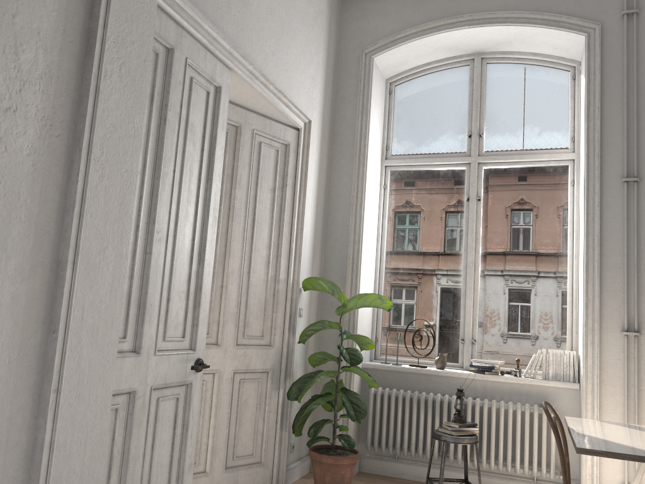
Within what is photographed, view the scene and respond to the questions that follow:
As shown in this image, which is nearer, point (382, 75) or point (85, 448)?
point (85, 448)

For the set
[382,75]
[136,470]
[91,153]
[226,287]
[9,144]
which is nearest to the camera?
[9,144]

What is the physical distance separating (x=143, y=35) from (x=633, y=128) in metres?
3.66

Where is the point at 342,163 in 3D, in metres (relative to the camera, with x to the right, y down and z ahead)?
(0.19, -0.77, 5.14)

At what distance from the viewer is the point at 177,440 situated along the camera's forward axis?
3102mm

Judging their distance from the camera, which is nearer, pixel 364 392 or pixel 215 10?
pixel 215 10

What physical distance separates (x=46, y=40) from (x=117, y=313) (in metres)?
1.19

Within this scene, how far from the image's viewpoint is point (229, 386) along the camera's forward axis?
3.94 metres

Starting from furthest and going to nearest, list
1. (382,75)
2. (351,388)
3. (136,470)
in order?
(382,75) → (351,388) → (136,470)

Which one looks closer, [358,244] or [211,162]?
[211,162]

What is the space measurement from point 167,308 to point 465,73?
3825 millimetres

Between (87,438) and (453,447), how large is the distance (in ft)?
10.1

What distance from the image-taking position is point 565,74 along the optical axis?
5059 millimetres

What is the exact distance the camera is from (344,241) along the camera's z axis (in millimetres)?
5023

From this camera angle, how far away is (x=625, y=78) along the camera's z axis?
4.36 meters

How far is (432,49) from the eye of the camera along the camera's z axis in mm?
5247

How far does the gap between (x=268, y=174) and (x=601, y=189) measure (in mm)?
2585

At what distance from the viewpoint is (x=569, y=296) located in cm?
476

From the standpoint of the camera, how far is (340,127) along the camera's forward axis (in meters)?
5.20

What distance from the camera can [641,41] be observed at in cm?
440

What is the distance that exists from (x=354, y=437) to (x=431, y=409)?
0.73 meters

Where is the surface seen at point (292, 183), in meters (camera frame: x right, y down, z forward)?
(-0.24, -0.51, 4.46)

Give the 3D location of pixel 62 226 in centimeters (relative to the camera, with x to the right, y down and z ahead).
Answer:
(-106, -8, 227)
